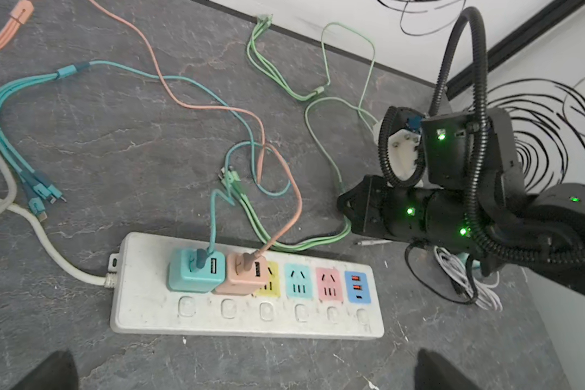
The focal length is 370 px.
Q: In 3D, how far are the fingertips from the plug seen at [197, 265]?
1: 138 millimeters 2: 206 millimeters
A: 2: 206 millimeters
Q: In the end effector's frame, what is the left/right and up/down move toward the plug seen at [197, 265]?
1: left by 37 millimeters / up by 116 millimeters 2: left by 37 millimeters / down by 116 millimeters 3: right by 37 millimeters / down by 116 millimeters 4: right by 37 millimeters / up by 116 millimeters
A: 2: left by 37 millimeters / down by 116 millimeters
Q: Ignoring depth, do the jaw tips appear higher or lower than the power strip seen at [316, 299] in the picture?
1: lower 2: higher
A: 1: lower
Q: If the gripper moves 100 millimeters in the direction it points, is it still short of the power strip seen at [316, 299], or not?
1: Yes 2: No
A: 1: Yes
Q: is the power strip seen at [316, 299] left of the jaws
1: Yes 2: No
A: 2: No
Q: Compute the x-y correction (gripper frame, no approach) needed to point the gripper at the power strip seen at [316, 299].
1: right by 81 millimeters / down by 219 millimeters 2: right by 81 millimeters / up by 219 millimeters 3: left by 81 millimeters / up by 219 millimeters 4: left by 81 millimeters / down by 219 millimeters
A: 1: right by 81 millimeters / down by 219 millimeters
